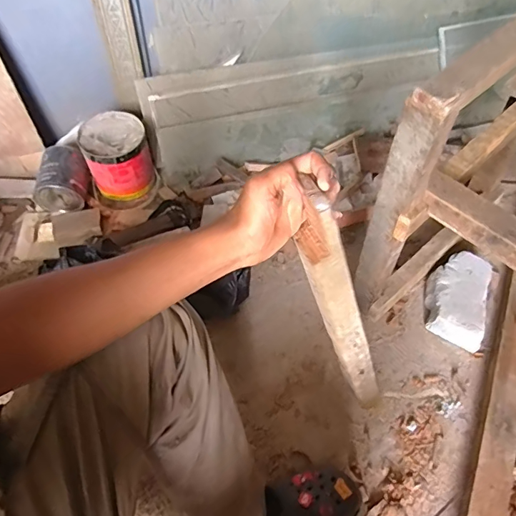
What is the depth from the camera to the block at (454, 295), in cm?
95.2
